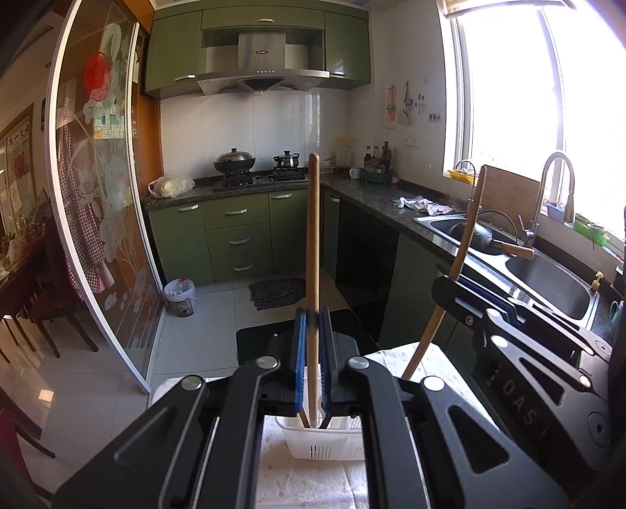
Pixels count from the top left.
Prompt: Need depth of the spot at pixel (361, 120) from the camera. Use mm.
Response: about 1878 millimeters

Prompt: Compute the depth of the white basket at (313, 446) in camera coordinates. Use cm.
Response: about 21.6 centimeters

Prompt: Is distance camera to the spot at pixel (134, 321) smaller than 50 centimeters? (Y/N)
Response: N

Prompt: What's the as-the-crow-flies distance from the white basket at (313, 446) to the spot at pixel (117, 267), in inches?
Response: about 49.8 inches

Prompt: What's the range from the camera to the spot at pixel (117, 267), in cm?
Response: about 95.6 centimeters

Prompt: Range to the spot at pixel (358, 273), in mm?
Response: about 1383 millimeters

